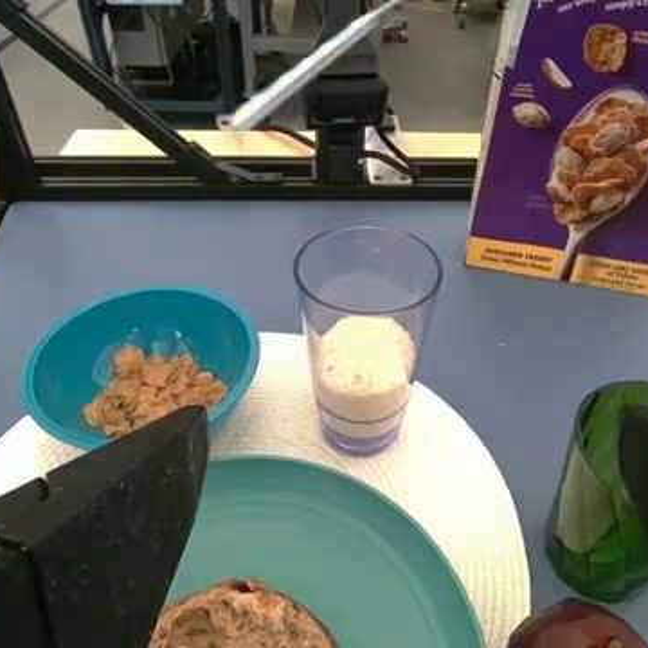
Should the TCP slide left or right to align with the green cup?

Right

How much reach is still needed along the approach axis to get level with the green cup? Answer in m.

0.150 meters

